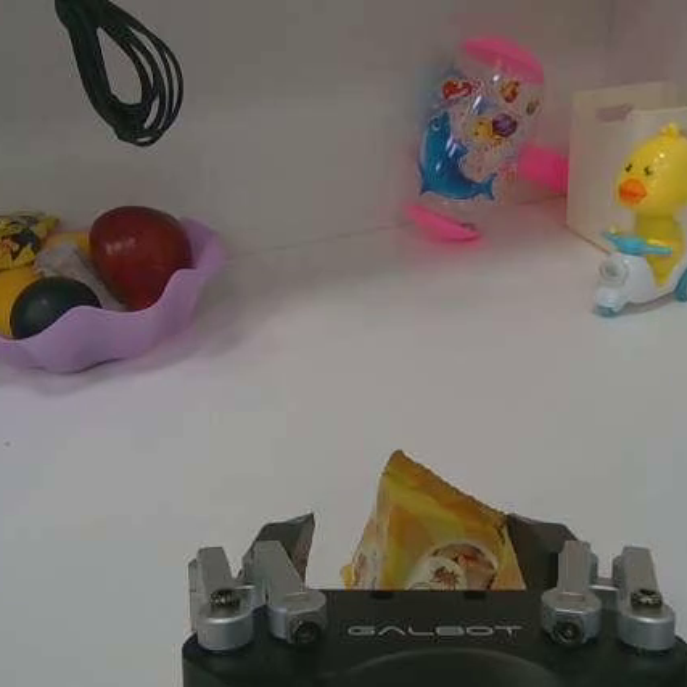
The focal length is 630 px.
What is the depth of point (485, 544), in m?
0.200
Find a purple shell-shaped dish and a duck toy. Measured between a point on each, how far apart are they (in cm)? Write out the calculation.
Purple shell-shaped dish: pixel (87, 337), depth ≈ 41.3 cm
Duck toy: pixel (649, 266), depth ≈ 43.9 cm
Gap across the image ≈ 38.5 cm
Depth gap = 43.9 − 41.3 = 2.6 cm
Distance = √(gap across the image² + depth gap²) = √(38.5² + 2.6²) = 38.6 cm
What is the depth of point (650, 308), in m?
0.465
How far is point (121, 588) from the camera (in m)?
0.281
